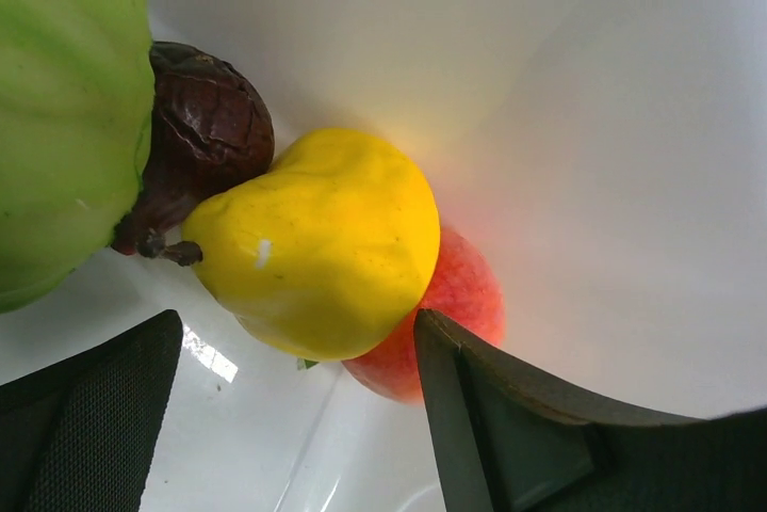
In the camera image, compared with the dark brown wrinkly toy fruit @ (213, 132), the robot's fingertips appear lower.
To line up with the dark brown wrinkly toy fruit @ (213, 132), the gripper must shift left.
